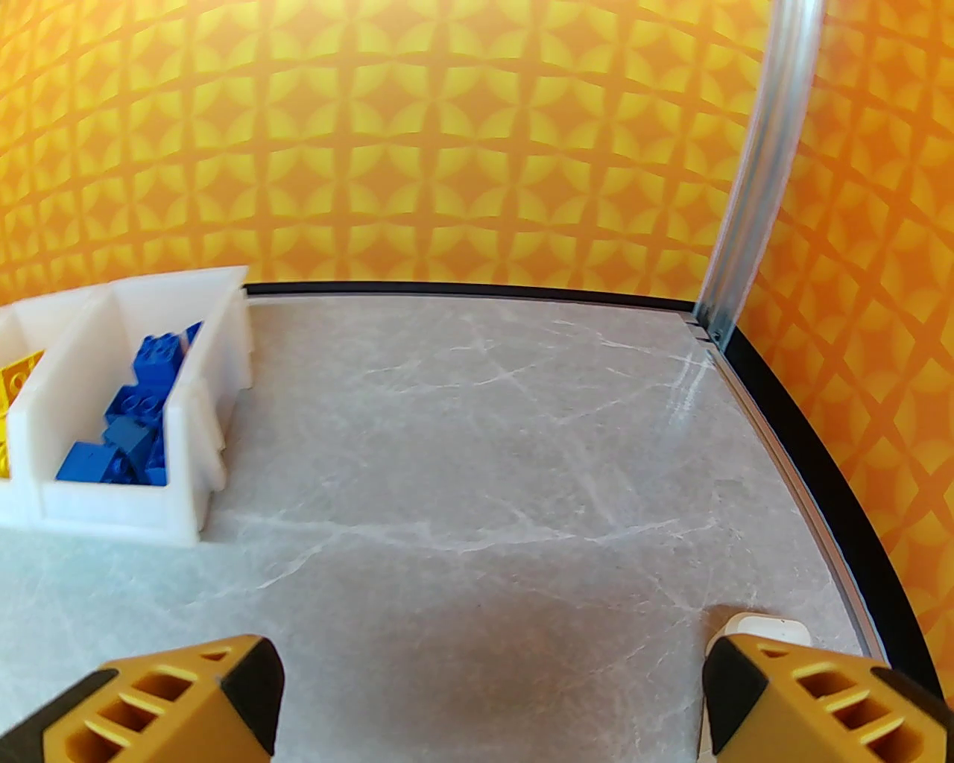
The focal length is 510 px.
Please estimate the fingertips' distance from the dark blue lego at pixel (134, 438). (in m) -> 0.245 m
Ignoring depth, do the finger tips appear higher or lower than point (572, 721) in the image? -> higher
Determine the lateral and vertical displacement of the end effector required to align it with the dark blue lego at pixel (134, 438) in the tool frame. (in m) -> left 0.198 m; down 0.035 m
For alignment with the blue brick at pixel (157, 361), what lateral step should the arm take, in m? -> left 0.210 m
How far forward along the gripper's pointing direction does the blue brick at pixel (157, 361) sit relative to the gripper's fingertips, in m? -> 0.196 m
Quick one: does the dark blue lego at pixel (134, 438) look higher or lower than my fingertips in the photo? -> higher
